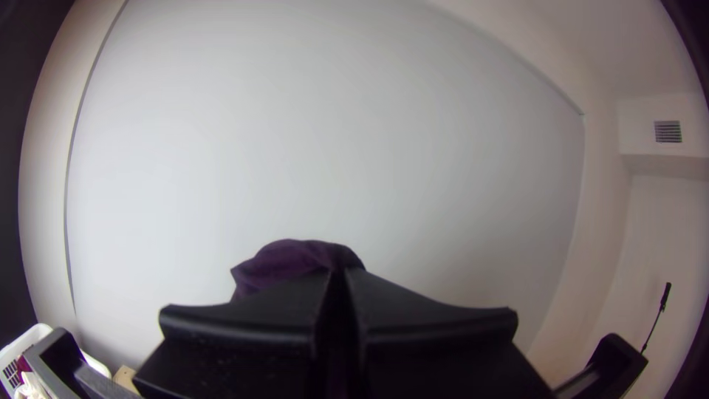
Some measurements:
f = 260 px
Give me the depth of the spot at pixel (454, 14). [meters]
0.598 meters
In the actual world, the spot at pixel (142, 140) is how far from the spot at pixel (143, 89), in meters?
0.152 meters
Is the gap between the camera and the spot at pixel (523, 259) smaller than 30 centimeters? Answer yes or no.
No
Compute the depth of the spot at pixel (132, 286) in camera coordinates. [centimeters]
53.1 centimeters
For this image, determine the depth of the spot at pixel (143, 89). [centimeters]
50.2 centimeters
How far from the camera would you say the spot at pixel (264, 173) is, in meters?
0.564 meters
